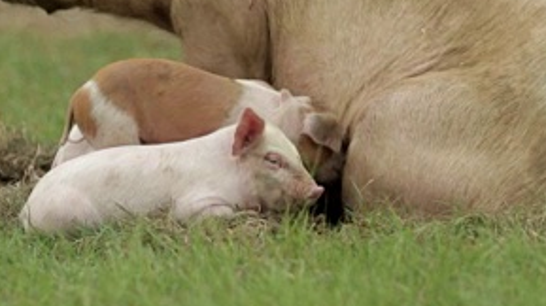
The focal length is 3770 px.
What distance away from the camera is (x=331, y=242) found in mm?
11147

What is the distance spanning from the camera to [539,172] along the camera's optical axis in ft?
38.8

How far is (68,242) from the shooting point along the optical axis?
11633mm

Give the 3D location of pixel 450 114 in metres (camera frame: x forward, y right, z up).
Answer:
(11.96, 0.56, 0.12)

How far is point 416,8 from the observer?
1256 cm

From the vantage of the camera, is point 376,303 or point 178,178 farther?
point 178,178

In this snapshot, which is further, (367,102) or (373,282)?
(367,102)

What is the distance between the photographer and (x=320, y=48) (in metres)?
12.9

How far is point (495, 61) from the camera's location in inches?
477

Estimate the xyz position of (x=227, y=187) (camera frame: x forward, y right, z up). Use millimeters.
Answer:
(11824, -142, -110)

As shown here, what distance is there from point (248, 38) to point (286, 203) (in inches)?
57.5

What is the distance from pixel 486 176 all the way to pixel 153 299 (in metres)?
2.20

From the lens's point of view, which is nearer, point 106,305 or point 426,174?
point 106,305

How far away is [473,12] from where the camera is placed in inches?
486

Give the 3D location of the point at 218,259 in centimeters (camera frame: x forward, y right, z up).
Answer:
(1066, -15, -30)

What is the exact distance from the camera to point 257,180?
11.8 metres

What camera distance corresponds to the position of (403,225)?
11450 mm

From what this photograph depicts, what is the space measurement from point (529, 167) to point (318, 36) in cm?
135

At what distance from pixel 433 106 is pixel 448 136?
0.12 metres

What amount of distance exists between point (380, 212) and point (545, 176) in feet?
1.76

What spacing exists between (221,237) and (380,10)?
1.66m
